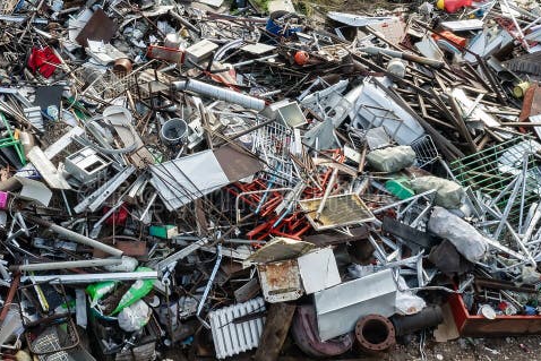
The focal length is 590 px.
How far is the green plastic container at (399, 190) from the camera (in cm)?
794.1
